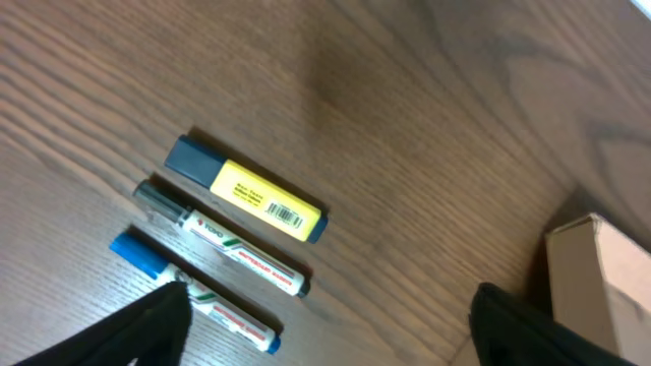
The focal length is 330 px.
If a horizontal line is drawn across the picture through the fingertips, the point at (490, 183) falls above it.
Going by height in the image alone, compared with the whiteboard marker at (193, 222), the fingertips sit lower.
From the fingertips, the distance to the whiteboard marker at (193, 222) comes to 157 millimetres.
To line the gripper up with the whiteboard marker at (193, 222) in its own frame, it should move 91 millimetres left and 50 millimetres down.
